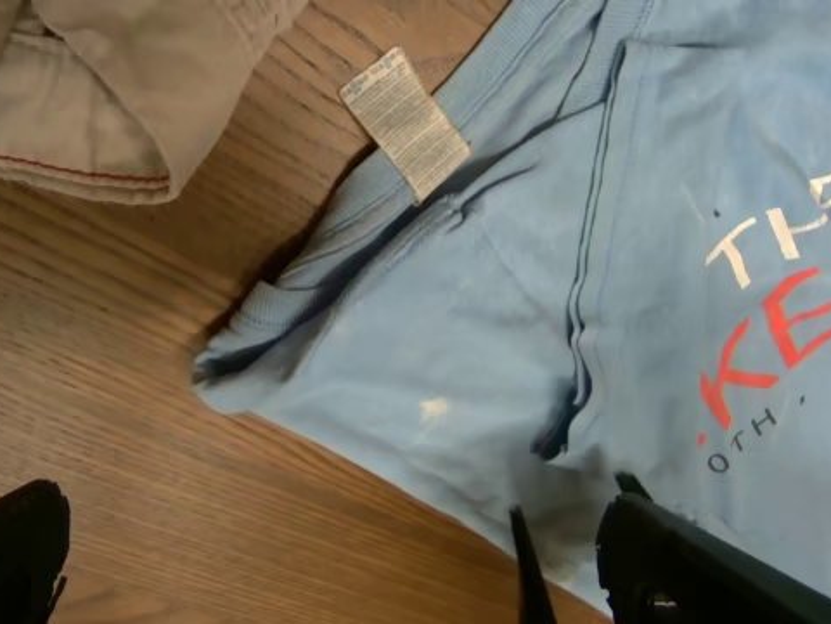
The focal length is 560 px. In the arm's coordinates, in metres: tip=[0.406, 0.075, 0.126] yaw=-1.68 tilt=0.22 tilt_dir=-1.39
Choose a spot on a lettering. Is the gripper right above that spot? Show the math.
Lettering: pixel (779, 321)
Going straight down, the gripper lands at: (262, 271)
Gap right in the image ≈ 0.252 m
Gap up in the image ≈ -0.039 m
Image right, in the arm's axes = (cos(yaw), sin(yaw)) = (cos(-1.68), sin(-1.68)) = (-0.109, -0.994)
Image up, in the arm's axes = (-sin(yaw), cos(yaw)) = (0.994, -0.109)
Move = gap right × image right + gap up × image up = 0.252 × (-0.109, -0.994) + (-0.039) × (0.994, -0.109) = (-0.066, -0.246) m
New position = tip + move = (0.406, 0.075) + (-0.066, -0.246) = (0.340, -0.171) m
Length of the move = √((-0.066)² + (-0.246)²) = 0.255 m
Lined up (within 0.02 m)? 0.255 ≥ 0.02, so no
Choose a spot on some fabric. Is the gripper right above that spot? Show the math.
Fabric: pixel (61, 94)
Going straight down, the gripper lands at: (262, 271)
Gap right in the image ≈ -0.051 m
Gap up in the image ≈ 0.064 m
Image right, in the arm's axes = (cos(yaw), sin(yaw)) = (cos(-1.68), sin(-1.68)) = (-0.109, -0.994)
Image up, in the arm's axes = (-sin(yaw), cos(yaw)) = (0.994, -0.109)
Move = gap right × image right + gap up × image up = -0.051 × (-0.109, -0.994) + 0.064 × (0.994, -0.109) = (0.069, 0.044) m
New position = tip + move = (0.406, 0.075) + (0.069, 0.044) = (0.475, 0.119) m
Length of the move = √(0.069² + 0.044²) = 0.082 m
Lined up (within 0.02 m)? 0.082 ≥ 0.02, so no
